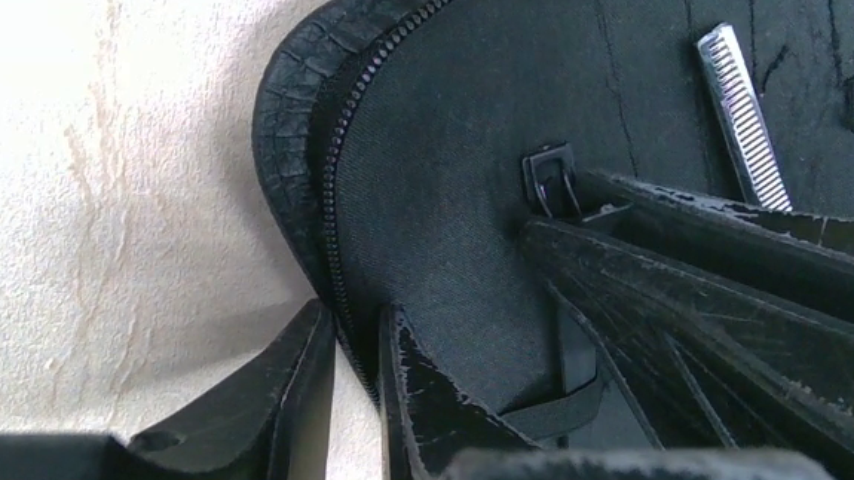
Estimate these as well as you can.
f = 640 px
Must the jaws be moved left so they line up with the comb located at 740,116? No
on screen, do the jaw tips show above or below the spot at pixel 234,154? Below
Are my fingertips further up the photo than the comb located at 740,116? No
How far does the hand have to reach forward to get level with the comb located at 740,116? 4.6 cm
